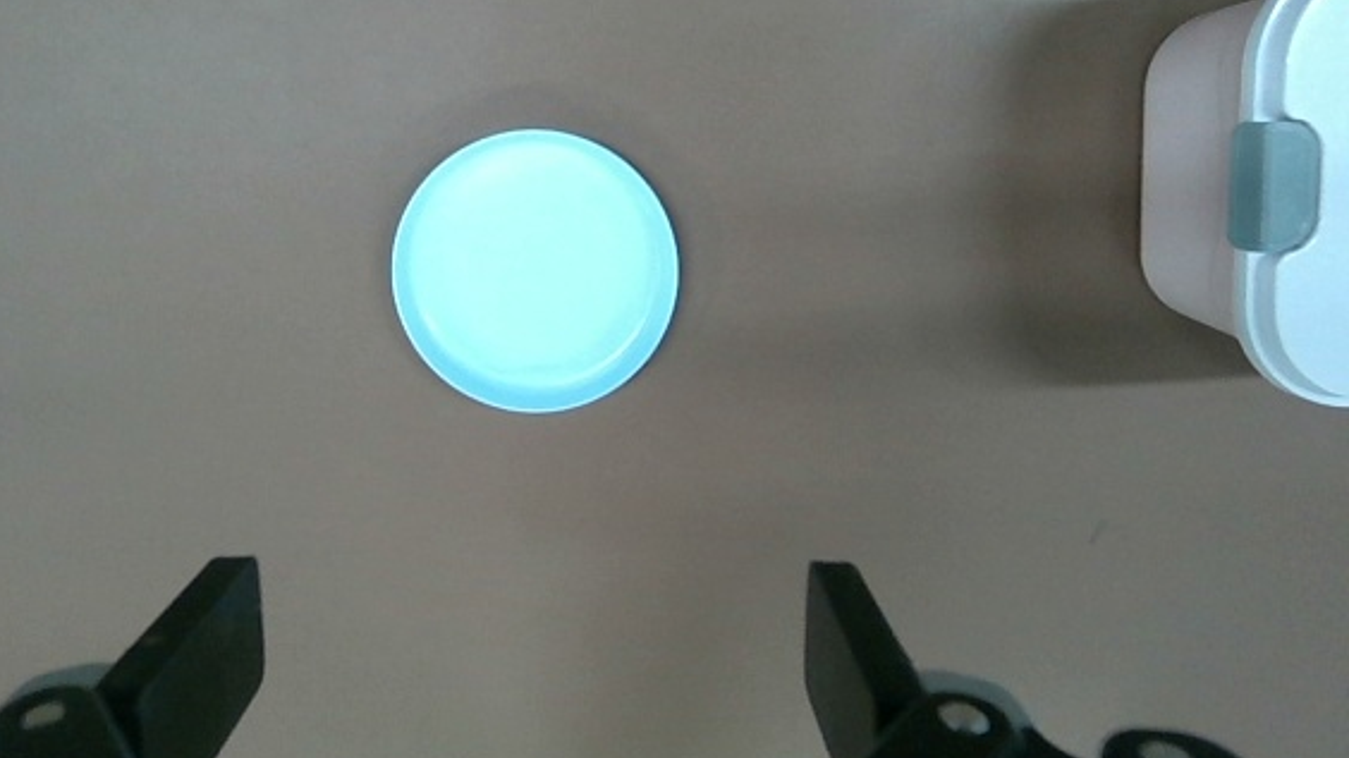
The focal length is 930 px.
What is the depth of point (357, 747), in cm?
67.3
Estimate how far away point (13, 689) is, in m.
0.67
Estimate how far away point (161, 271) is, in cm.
62.1
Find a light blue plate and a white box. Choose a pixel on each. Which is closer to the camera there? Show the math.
Light blue plate: pixel (536, 271), depth ≈ 61.7 cm
White box: pixel (1290, 194), depth ≈ 45.4 cm
Comparison: 45.4 < 61.7
Closer: white box
